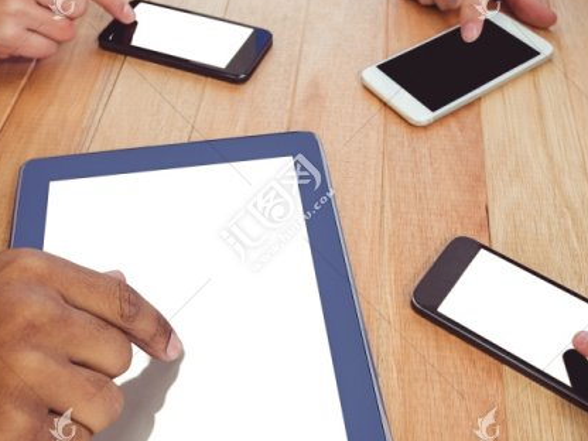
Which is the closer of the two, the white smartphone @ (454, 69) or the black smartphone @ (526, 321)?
black smartphone
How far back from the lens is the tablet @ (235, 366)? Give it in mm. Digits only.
440
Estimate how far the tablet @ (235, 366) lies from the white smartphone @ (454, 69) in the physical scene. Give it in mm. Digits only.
264
